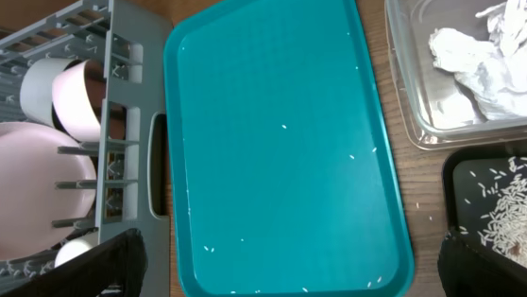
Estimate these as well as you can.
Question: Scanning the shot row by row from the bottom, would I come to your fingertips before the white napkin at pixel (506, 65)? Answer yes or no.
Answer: Yes.

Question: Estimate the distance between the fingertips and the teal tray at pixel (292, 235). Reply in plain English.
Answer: The teal tray at pixel (292, 235) lies roughly 280 mm from the fingertips.

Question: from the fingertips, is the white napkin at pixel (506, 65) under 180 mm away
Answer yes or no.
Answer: no

